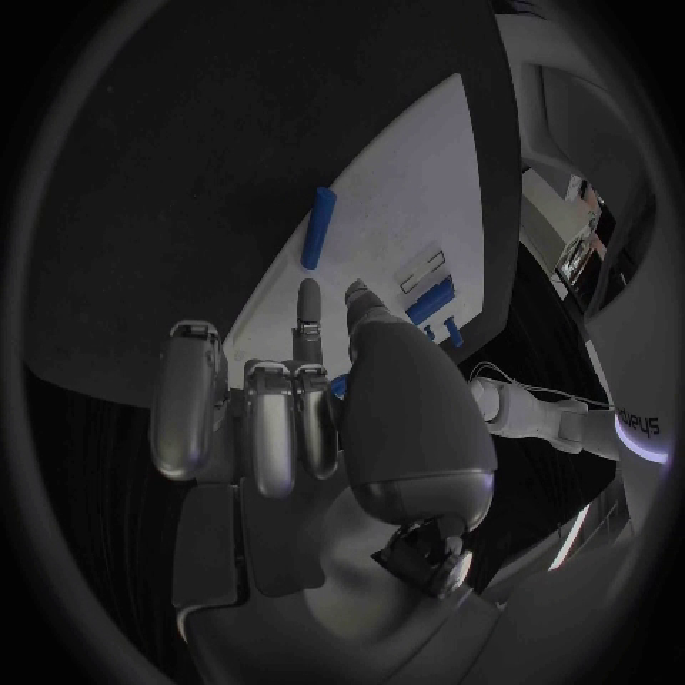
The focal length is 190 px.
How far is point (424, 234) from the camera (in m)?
0.17
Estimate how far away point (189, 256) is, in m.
0.12
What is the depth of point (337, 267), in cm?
17.2
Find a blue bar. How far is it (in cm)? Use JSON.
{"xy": [320, 227], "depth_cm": 12.6}
